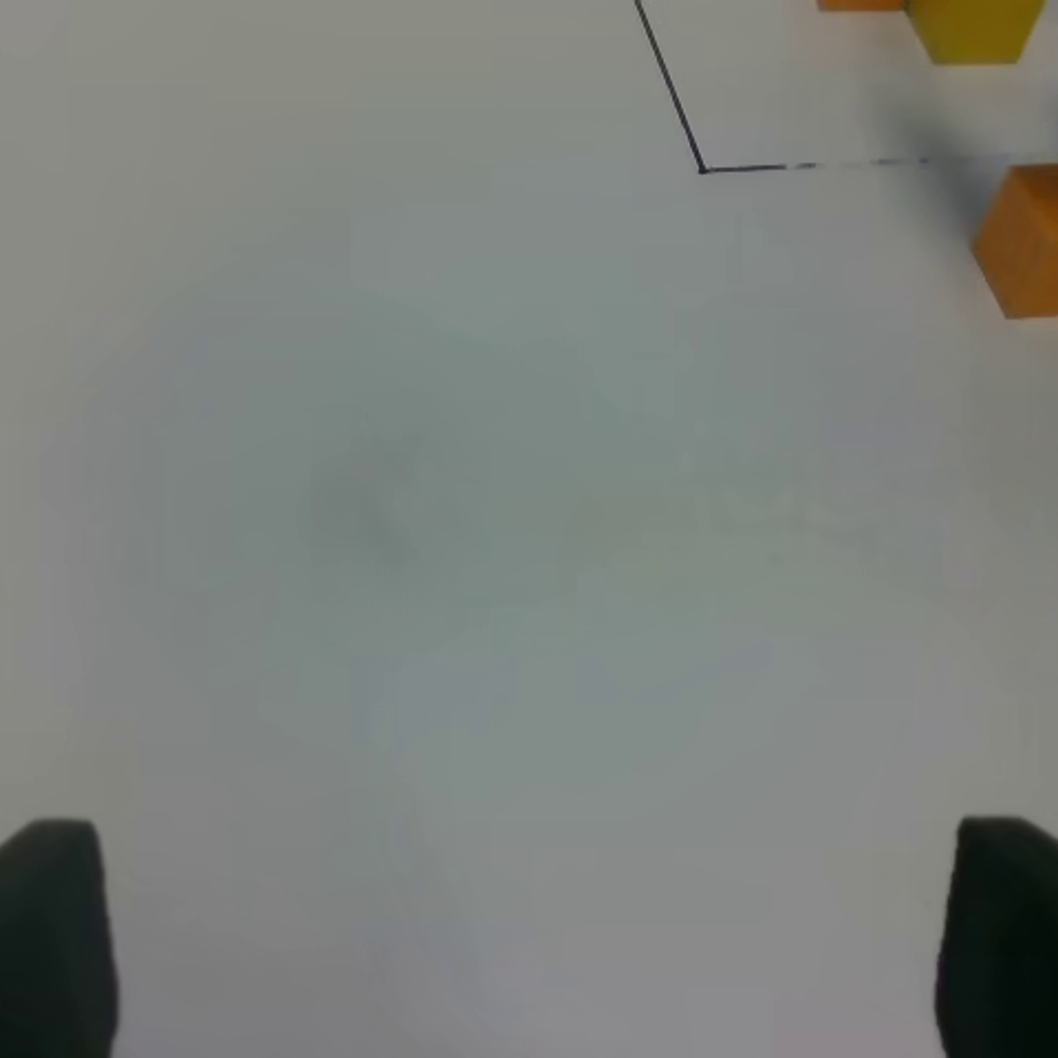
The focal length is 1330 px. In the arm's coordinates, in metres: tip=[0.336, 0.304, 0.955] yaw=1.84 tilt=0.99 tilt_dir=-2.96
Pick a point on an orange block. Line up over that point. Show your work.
Orange block: pixel (1056, 241)
Where the gripper would land: below the picture
Gap right in the picture ≈ 0.218 m
Gap up in the picture ≈ 0.298 m
Picture right, in the arm's axes = (cos(yaw), sin(yaw)) = (cos(1.84), sin(1.84)) = (-0.266, 0.964)
Picture up, in the arm's axes = (-sin(yaw), cos(yaw)) = (-0.964, -0.266)
Move = gap right · picture right + gap up · picture up = 0.218 · (-0.266, 0.964) + 0.298 · (-0.964, -0.266) = (-0.345, 0.131) m
Target = tip + move = (0.336, 0.304) + (-0.345, 0.131) = (-0.009, 0.435) m
Distance to move = √((-0.345)² + 0.131²) = 0.369 m
Lined up already (within 0.02 m)? 0.369 ≥ 0.02, so no
